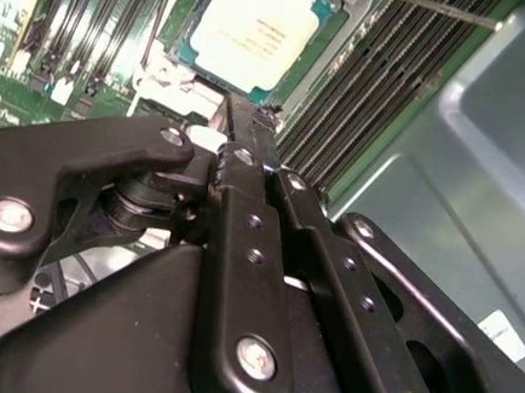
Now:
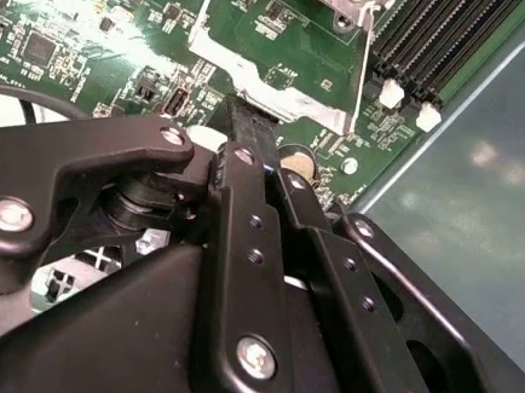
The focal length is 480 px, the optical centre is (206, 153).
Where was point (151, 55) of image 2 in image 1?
hidden
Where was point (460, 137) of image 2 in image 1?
hidden
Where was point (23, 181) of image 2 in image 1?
on the gripper
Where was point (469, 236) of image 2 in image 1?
hidden
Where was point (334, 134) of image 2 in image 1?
hidden
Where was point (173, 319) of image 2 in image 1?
on the gripper
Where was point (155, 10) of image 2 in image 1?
hidden
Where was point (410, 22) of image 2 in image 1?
[299, 139]
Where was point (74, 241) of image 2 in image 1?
on the gripper
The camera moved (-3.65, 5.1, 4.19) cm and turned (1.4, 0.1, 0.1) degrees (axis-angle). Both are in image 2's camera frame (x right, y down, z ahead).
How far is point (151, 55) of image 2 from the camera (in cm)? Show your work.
Same point in image 1: hidden, so can't triangulate
Estimated depth ≈ 19.9 cm
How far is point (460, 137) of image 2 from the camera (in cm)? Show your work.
Same point in image 1: hidden, so can't triangulate
Estimated depth ≈ 19.8 cm
